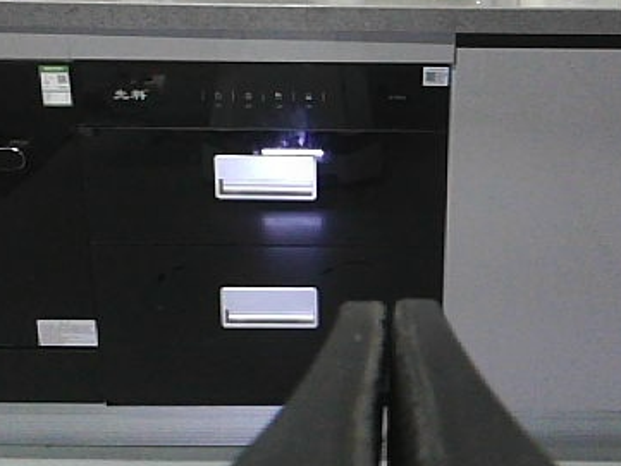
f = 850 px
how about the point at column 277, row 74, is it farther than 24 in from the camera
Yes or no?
yes
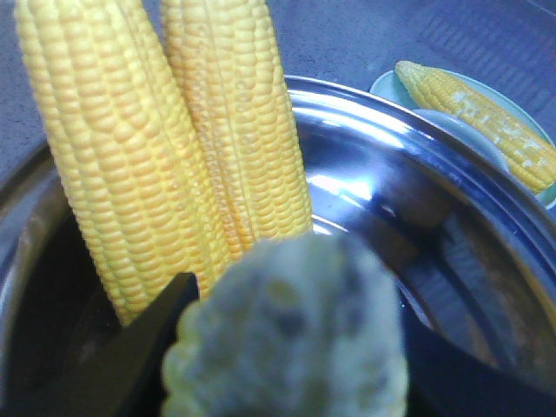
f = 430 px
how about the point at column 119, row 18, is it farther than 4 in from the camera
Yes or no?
yes
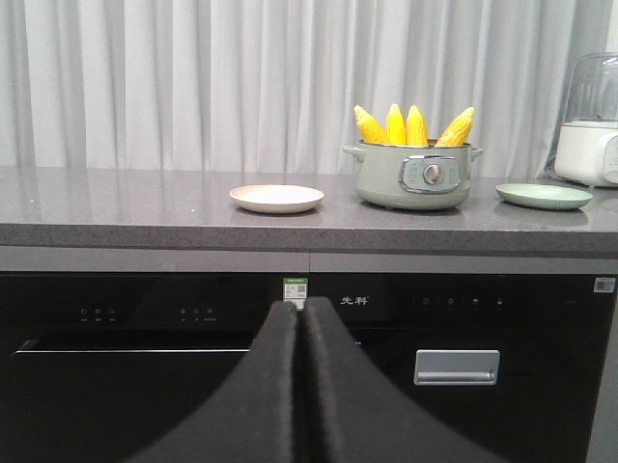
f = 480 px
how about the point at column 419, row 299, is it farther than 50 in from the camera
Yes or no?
no
